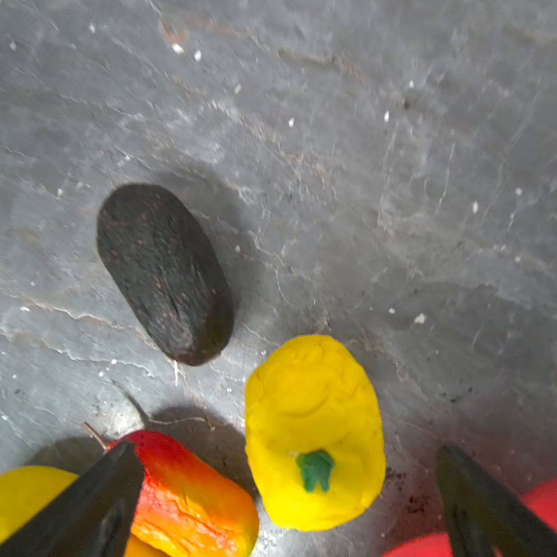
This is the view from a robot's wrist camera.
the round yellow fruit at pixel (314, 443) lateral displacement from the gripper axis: Right 0.8 centimetres
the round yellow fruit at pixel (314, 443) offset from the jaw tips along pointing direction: 1.6 centimetres
